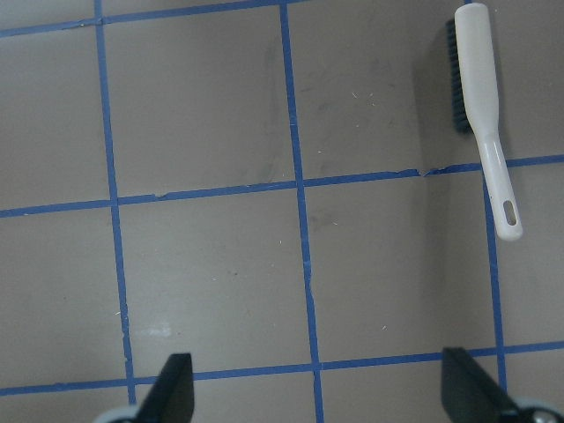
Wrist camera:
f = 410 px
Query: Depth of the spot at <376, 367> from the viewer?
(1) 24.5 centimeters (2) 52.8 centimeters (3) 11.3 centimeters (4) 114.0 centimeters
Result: (2) 52.8 centimeters
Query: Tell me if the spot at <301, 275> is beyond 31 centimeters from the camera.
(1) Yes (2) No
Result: (1) Yes
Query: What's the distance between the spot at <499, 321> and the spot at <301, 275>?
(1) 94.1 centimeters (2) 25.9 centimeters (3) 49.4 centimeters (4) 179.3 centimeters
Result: (2) 25.9 centimeters
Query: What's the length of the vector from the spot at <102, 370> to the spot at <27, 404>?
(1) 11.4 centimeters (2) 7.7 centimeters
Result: (1) 11.4 centimeters
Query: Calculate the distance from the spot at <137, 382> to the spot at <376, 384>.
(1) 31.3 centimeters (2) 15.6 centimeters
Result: (1) 31.3 centimeters
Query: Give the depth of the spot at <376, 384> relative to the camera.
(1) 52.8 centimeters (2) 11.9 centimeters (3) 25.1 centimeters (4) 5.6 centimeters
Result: (1) 52.8 centimeters
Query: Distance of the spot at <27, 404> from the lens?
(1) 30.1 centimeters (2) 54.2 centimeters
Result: (2) 54.2 centimeters
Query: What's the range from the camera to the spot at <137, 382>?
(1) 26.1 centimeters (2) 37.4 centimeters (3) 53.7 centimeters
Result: (3) 53.7 centimeters
